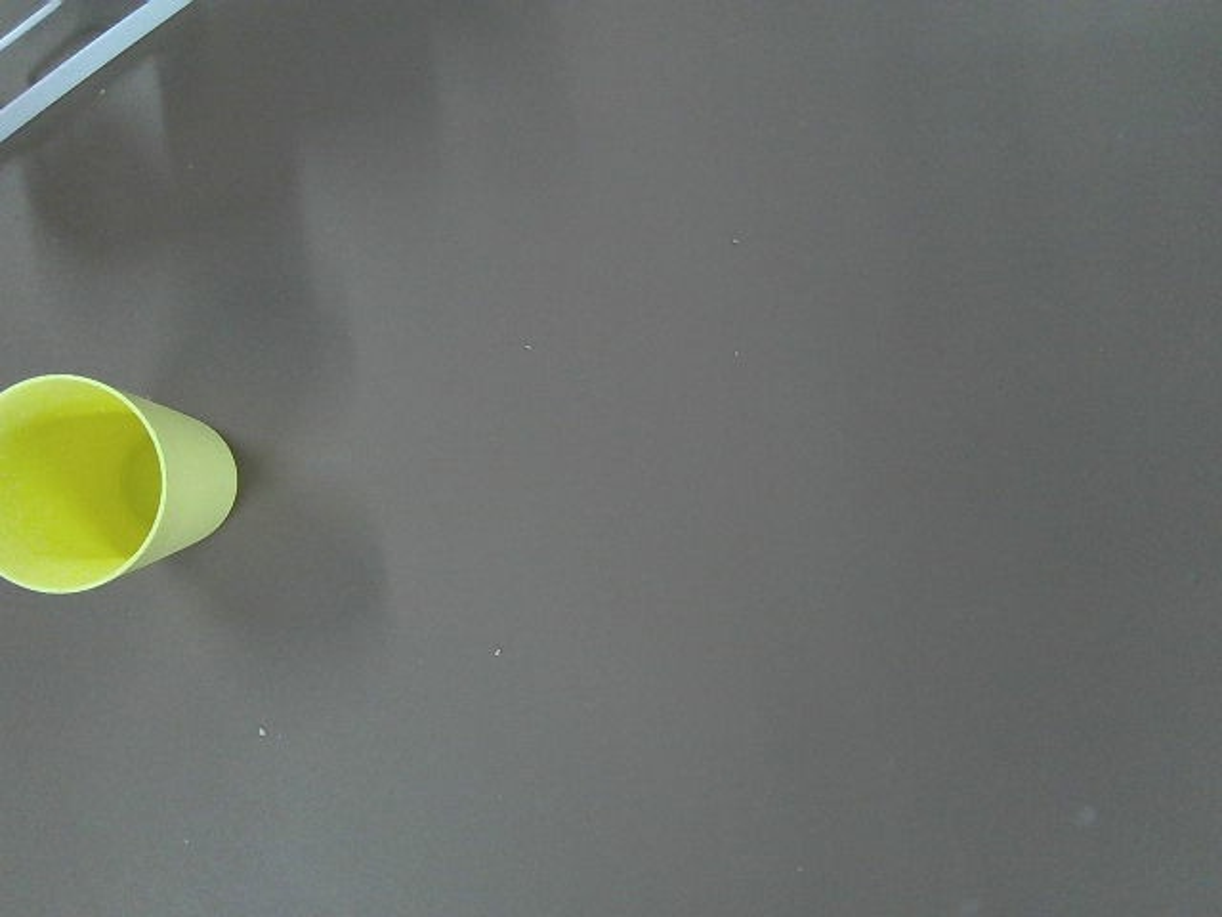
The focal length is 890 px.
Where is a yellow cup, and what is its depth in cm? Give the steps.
Position in the image: (117, 478)
Edges: (118, 392), (118, 575)
Size in pixels = 575 - 392 = 183 px
True size ~ 6.9 cm
Depth = focal length * true size / size in pixels = 890 * 6.9 / 183 = 33.6 cm
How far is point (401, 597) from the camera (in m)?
0.377
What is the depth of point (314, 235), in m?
0.378
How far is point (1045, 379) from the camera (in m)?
0.376
